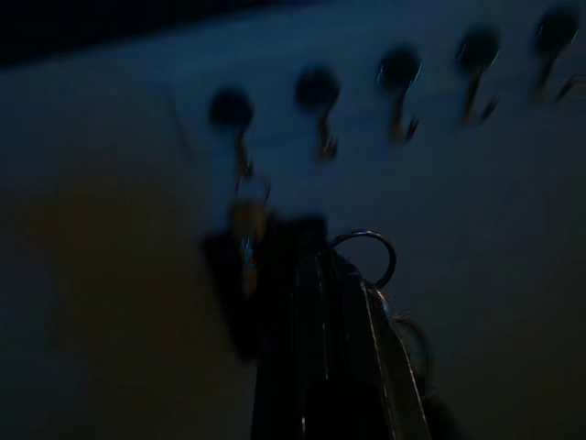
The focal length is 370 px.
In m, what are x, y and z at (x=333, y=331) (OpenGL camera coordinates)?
(0.008, -0.022, -0.077)

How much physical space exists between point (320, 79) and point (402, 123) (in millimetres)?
44

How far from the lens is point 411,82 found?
6.58 inches

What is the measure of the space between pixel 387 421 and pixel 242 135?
0.401ft

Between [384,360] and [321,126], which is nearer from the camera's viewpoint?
[384,360]

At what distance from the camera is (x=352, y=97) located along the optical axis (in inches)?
6.45

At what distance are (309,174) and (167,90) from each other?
66 millimetres

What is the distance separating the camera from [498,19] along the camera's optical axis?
16.5cm

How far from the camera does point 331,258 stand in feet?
0.335

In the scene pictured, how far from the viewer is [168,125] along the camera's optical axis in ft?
0.490

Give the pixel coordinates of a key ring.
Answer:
(366, 252)

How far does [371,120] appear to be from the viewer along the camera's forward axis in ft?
0.556

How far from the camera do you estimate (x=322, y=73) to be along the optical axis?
157mm

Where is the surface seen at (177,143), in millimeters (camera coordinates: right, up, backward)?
(-46, 31, -152)

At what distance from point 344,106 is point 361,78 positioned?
13 millimetres

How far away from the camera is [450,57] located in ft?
0.546
